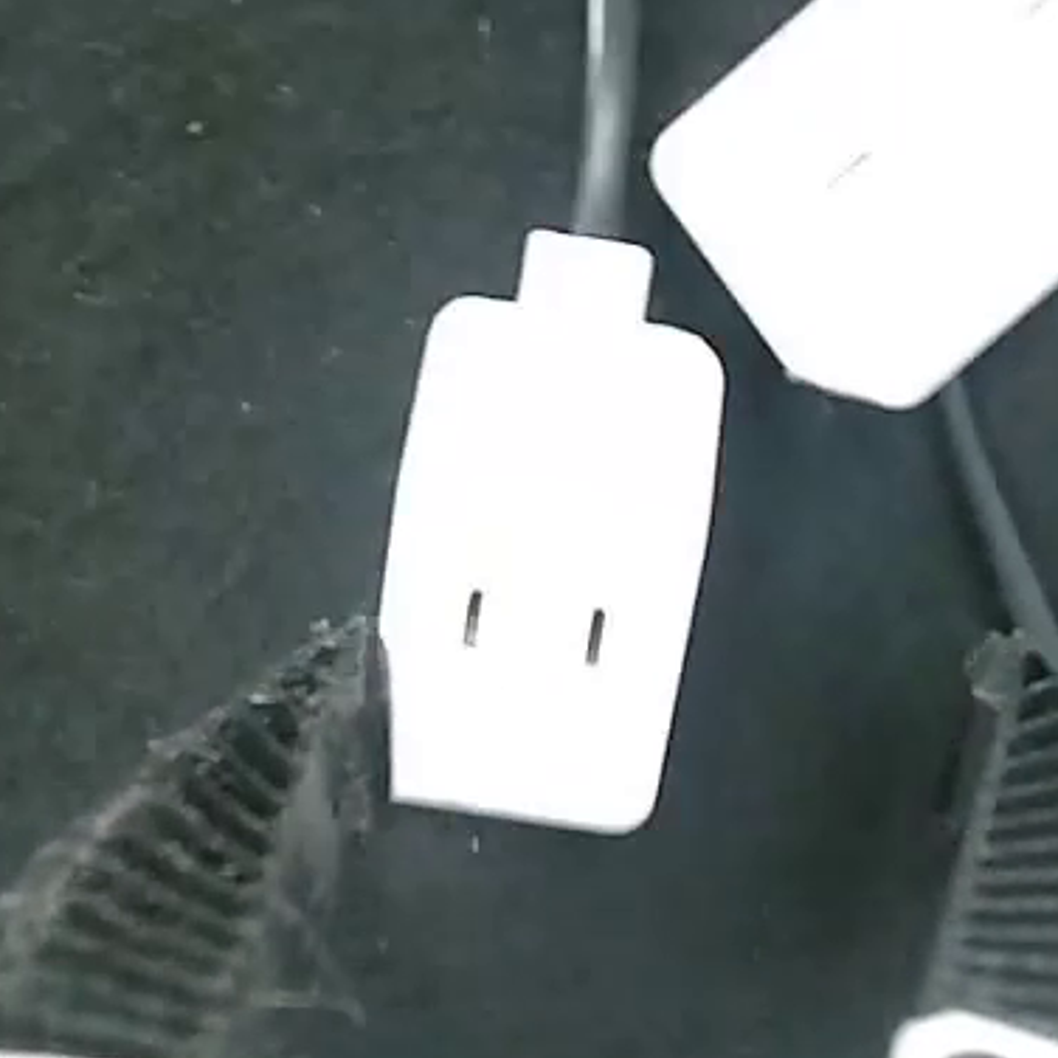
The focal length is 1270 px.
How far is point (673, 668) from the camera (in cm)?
12.5
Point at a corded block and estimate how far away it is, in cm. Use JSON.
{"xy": [980, 108], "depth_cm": 10.8}
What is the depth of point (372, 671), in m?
0.124
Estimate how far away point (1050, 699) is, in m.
0.110
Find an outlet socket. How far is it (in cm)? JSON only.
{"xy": [544, 578], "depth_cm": 12.1}
